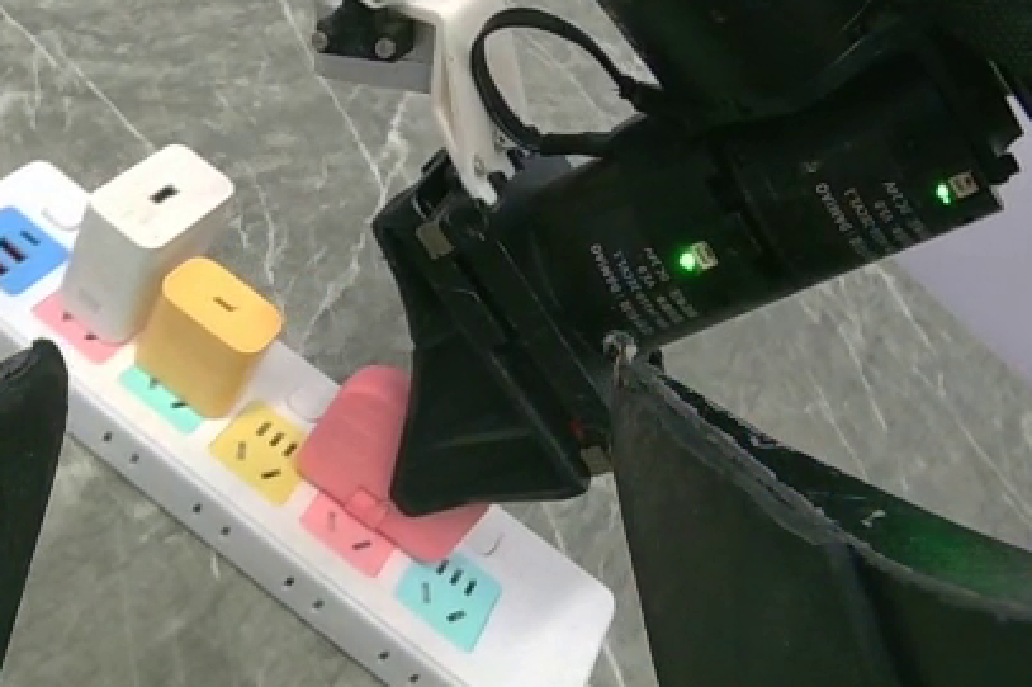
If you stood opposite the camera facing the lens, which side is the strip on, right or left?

right

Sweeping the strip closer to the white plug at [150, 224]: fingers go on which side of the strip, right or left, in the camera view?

right

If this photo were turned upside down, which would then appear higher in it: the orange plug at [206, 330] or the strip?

the strip

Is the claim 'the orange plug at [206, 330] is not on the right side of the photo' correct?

yes

